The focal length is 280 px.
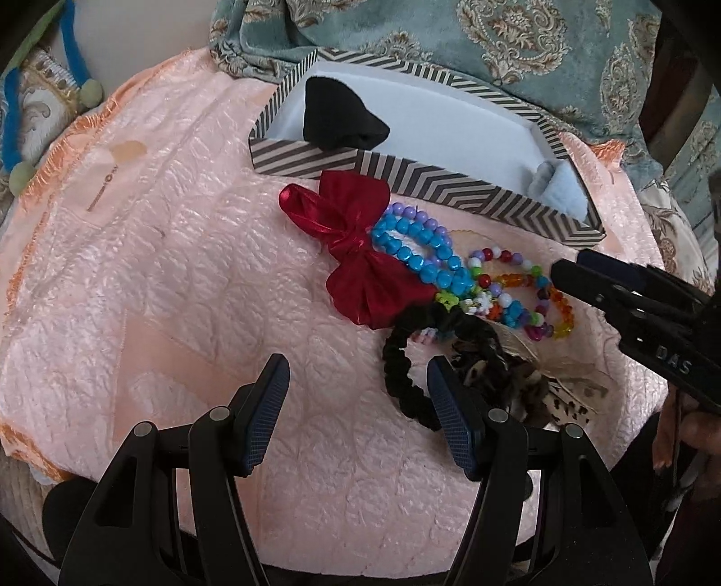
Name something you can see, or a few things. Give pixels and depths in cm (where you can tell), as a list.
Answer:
- red bow [360, 266]: 13.9 cm
- teal patterned blanket [518, 41]
- pale blue pouch [558, 194]: 18.9 cm
- black pouch [338, 120]: 15.1 cm
- black scrunchie [405, 373]: 13.2 cm
- blue bead bracelet [419, 256]

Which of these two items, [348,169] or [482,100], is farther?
[482,100]

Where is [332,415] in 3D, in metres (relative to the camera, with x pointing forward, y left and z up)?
(0.128, 0.012, -0.060)

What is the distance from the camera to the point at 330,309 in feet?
0.501

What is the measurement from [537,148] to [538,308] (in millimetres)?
267

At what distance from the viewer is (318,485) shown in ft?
0.374

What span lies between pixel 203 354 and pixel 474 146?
0.307m

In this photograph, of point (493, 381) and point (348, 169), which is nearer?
point (493, 381)

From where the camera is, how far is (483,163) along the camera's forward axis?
238 mm

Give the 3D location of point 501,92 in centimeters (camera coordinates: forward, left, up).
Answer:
(32.0, -23.9, 33.5)

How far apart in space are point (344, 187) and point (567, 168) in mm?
223

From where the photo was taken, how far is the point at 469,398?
83 millimetres

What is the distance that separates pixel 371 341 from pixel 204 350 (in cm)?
9.1

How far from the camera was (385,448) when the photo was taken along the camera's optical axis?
0.125 meters

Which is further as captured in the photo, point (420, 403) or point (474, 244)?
point (474, 244)

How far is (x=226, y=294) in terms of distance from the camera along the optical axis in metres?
0.146

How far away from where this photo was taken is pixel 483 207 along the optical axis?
0.643 feet

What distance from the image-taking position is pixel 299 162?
0.178m
